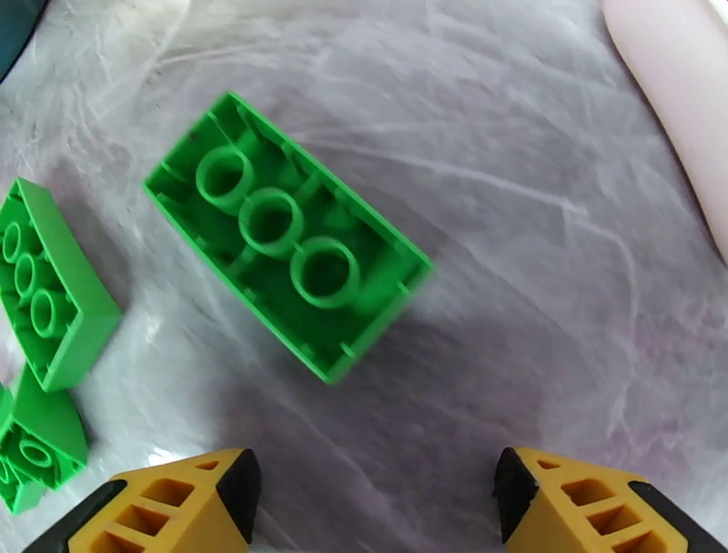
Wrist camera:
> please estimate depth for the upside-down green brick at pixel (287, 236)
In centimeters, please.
About 7.7 centimeters.
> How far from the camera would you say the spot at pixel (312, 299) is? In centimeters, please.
About 7.5 centimeters.
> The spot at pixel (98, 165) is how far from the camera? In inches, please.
About 4.0 inches.
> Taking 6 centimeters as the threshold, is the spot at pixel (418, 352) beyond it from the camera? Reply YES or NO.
YES.
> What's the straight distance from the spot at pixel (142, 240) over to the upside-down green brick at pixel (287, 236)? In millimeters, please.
About 55 millimeters.
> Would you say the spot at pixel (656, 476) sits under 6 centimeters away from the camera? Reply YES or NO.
NO.
